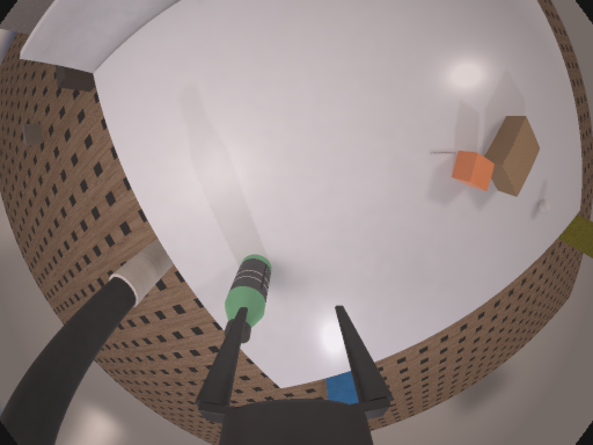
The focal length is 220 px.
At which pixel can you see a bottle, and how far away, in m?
(249, 292), 0.262 m

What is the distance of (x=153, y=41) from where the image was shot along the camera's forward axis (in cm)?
23.4

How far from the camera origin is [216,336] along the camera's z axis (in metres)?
1.64

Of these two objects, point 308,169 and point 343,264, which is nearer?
point 308,169

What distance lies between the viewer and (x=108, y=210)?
49.99 inches

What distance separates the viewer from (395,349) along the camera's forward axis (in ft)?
1.48

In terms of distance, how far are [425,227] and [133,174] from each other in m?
0.53

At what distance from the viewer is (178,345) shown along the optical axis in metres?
1.71

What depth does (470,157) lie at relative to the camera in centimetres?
27.1

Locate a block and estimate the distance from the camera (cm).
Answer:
[473, 169], 26.4 cm

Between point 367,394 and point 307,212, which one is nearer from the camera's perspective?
point 367,394

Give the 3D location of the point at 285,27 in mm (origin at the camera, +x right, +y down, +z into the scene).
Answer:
(-17, -294, 243)

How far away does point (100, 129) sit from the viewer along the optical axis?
3.513ft

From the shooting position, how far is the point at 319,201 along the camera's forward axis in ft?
1.09

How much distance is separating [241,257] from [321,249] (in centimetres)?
13.4

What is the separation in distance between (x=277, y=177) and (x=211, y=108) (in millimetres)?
148

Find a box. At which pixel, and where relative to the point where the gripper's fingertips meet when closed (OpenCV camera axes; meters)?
(512,154), offset (0.385, -0.189, 0.077)

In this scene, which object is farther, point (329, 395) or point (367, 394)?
point (329, 395)

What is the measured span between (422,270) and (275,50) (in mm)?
458

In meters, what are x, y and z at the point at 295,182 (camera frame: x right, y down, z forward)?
(-0.001, -0.059, 0.322)
